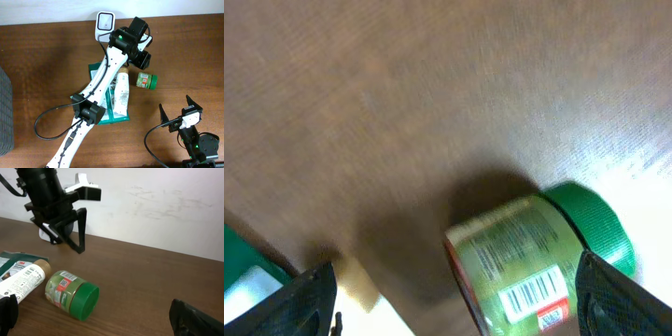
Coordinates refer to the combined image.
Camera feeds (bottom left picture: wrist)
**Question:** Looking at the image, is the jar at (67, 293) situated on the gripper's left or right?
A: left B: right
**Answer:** A

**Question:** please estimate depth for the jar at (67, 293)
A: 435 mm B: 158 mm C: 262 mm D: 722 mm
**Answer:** C

